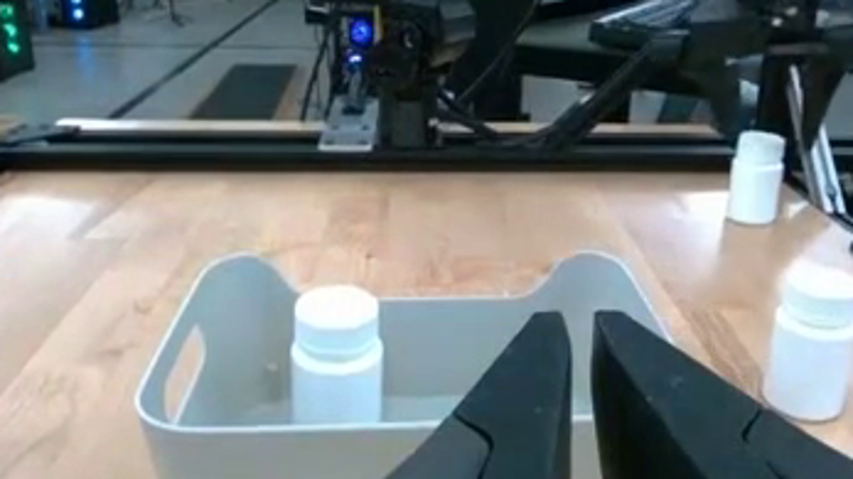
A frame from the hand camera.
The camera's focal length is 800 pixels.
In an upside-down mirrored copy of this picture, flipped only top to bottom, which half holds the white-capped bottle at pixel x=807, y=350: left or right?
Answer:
Right.
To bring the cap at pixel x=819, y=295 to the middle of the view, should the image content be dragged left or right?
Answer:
Left.
